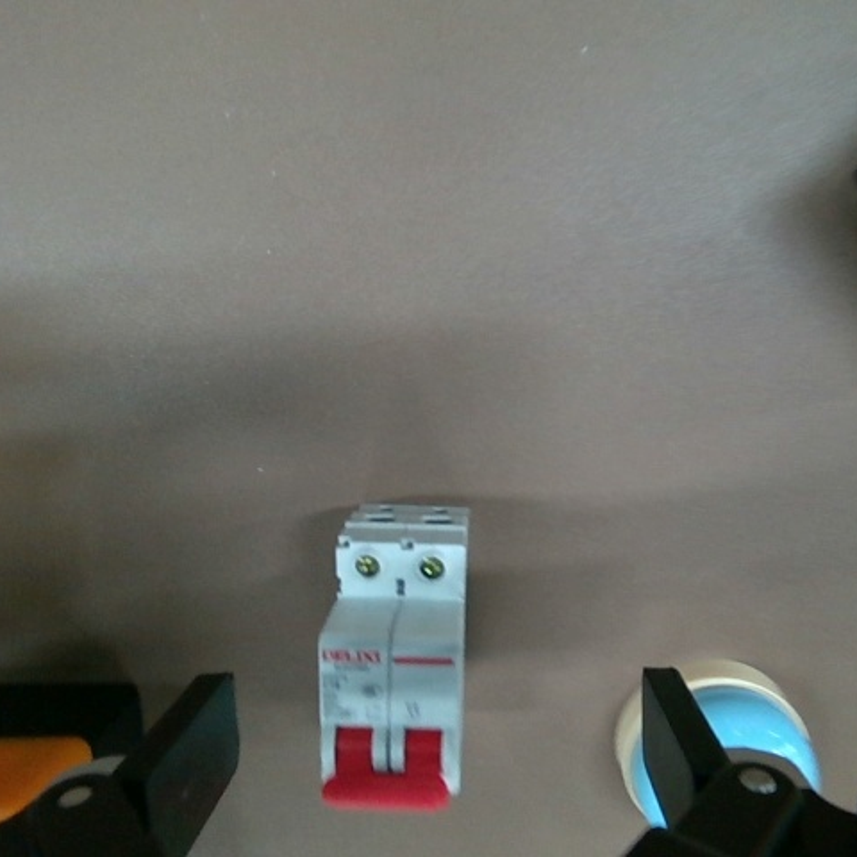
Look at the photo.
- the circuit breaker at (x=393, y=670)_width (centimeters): 3.7
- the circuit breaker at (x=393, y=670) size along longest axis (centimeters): 8.4
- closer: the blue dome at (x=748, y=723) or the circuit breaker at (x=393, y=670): circuit breaker
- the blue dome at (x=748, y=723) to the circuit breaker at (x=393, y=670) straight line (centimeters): 11.8
